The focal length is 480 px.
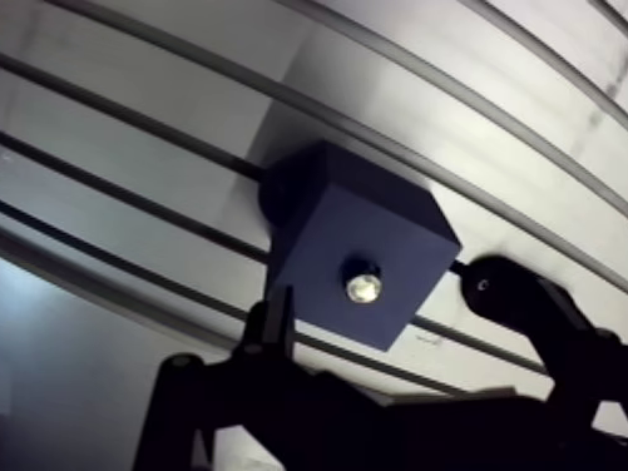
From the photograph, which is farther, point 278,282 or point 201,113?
point 201,113

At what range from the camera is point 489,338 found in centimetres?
34.5

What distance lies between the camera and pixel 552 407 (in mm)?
86

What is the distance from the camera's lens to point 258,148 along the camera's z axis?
275 mm

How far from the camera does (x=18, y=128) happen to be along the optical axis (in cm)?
26.2

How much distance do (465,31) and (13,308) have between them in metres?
0.365

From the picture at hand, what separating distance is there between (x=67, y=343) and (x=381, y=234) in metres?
0.259

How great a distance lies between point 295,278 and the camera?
0.766ft

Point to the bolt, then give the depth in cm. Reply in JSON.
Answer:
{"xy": [362, 287], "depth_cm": 23.0}

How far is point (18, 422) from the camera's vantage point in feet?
1.232

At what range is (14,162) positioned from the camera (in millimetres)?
273

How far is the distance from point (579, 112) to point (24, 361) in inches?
17.90

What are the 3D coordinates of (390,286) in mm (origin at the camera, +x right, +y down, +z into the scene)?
(38, 25, 237)

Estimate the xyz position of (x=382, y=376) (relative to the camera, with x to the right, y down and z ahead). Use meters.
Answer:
(0.053, 0.110, 0.361)

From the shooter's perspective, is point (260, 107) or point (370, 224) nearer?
point (370, 224)

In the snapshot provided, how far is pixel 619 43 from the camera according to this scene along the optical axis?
0.241 meters

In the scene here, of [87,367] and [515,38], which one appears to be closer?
[515,38]

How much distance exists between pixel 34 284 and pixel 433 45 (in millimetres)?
307
